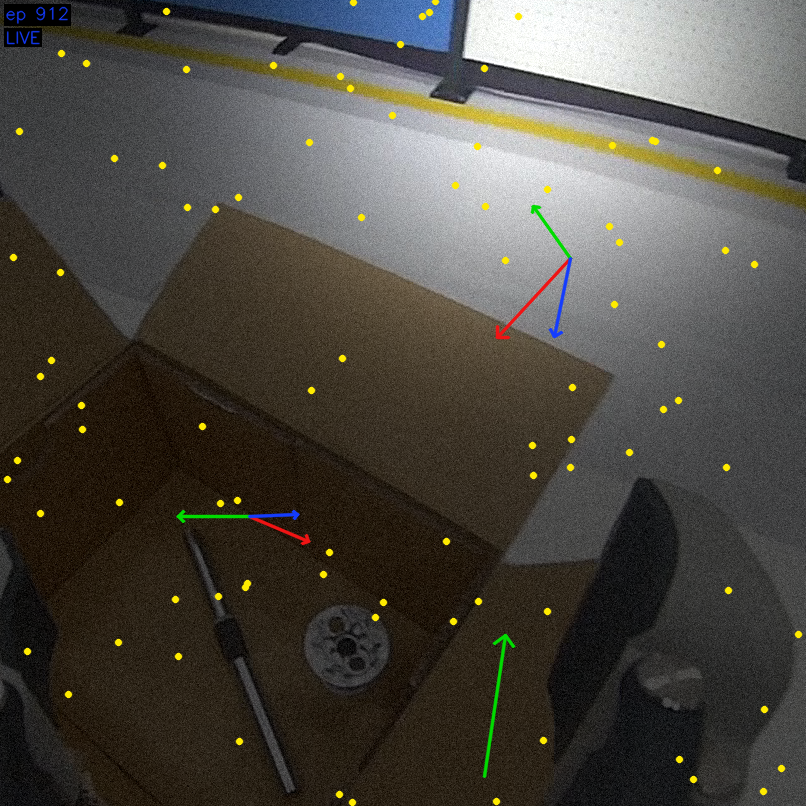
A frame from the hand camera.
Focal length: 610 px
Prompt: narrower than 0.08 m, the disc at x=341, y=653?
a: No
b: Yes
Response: b

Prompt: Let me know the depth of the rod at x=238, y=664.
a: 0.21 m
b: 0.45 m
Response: b

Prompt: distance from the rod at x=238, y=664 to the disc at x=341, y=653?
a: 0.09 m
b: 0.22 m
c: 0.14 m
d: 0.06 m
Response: a

